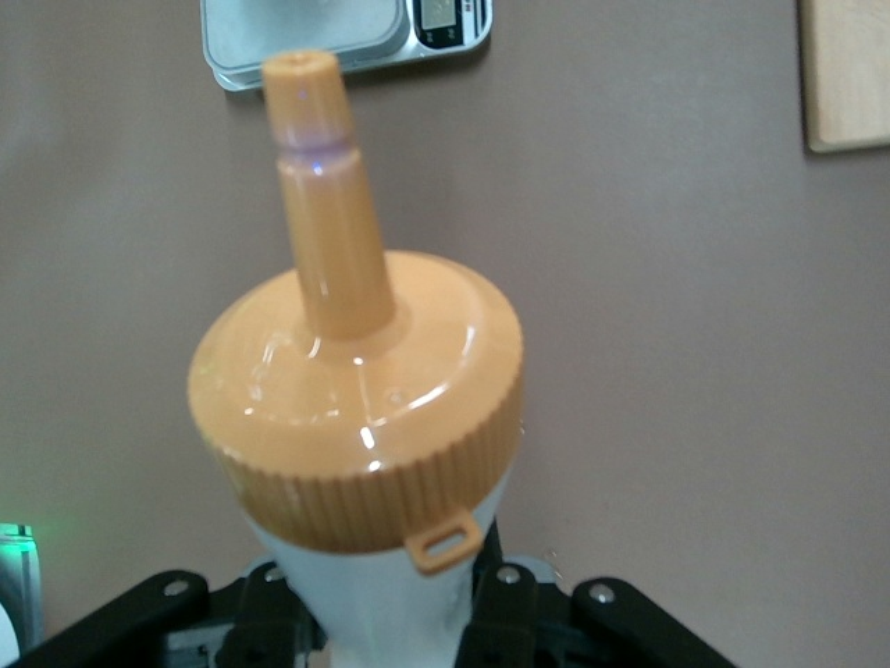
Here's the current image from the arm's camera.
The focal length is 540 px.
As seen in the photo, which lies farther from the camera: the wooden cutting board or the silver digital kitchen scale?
silver digital kitchen scale
